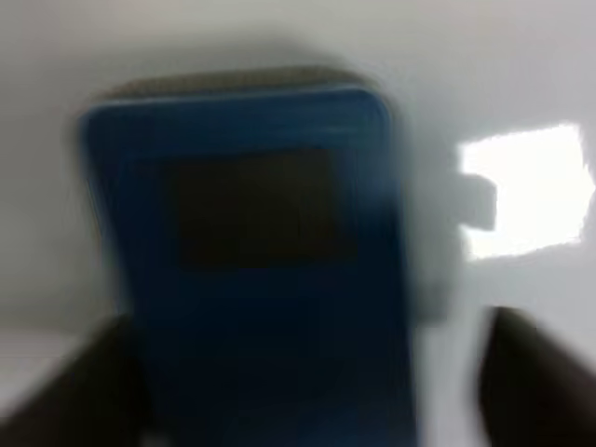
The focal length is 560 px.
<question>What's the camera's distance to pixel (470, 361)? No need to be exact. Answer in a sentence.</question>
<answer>Looking through the camera, pixel (470, 361) is about 11 centimetres away.</answer>
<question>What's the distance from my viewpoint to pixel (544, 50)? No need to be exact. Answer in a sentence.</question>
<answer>Seen from the camera, pixel (544, 50) lies at a depth of 12 centimetres.</answer>
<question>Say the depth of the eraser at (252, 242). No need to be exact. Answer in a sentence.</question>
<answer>The distance from the camera to the eraser at (252, 242) is 10 centimetres.</answer>
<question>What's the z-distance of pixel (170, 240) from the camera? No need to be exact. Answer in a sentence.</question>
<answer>The camera depth at pixel (170, 240) is 10 centimetres.</answer>
